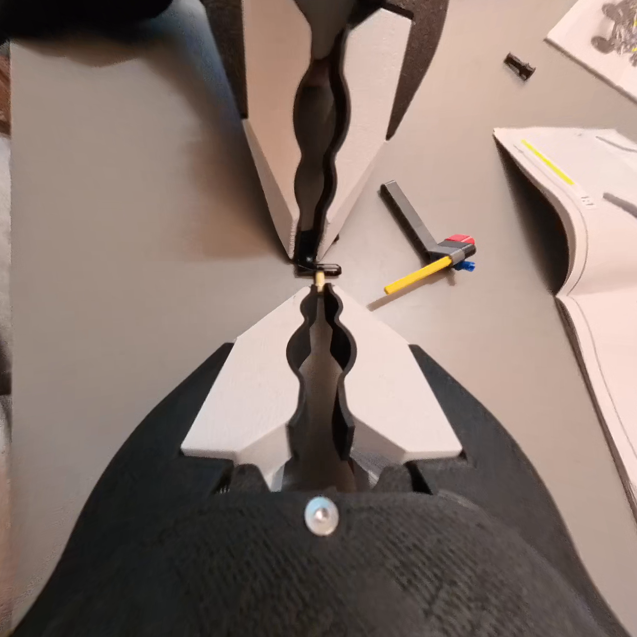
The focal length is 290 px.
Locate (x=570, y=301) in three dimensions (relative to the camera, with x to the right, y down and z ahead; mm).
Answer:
(150, -10, 169)

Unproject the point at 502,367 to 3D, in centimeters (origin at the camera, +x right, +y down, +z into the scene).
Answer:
(10.1, 2.7, 15.8)

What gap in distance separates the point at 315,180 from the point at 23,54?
0.19 meters

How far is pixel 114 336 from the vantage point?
138 mm

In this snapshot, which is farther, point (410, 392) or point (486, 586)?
point (410, 392)

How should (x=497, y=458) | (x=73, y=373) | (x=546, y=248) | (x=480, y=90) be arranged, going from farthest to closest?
(x=480, y=90), (x=546, y=248), (x=73, y=373), (x=497, y=458)

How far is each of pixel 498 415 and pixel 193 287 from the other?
0.17 meters

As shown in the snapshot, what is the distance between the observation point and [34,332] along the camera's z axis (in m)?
0.13

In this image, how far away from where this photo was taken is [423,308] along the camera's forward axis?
0.16 metres

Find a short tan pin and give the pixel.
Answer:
[319,280]

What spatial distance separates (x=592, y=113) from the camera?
0.22 meters

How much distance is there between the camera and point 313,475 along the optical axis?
13.3 cm

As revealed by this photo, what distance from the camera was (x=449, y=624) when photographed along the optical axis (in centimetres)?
3.9

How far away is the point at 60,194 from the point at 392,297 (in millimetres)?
184

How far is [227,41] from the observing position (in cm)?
10.3

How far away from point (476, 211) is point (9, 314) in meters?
0.36

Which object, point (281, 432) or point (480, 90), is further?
point (480, 90)

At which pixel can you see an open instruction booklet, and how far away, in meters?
[610, 268], 0.167 meters

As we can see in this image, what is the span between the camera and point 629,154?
194mm
